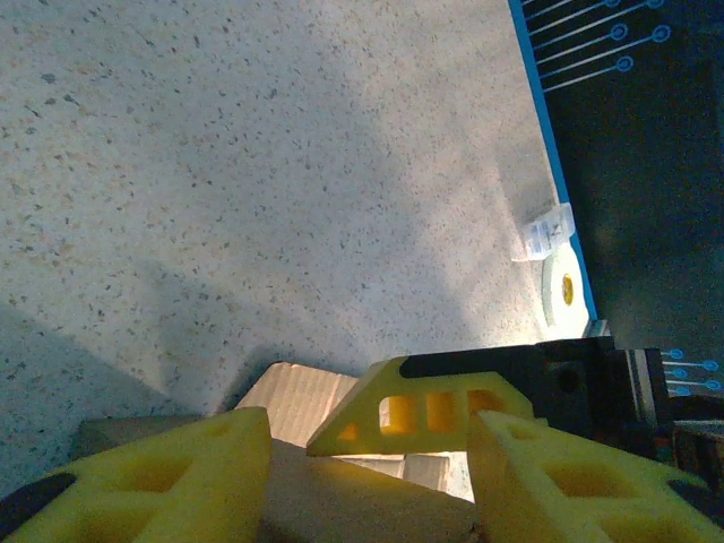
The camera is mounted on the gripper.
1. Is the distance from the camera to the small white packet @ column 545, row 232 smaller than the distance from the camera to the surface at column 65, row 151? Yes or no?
no
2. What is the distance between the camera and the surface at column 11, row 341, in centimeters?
15.4 cm
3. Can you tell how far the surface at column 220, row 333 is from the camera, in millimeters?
214 mm
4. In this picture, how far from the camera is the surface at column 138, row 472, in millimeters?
69 mm
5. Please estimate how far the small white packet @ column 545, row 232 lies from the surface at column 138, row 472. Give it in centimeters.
49.5 cm
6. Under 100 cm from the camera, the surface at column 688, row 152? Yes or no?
yes
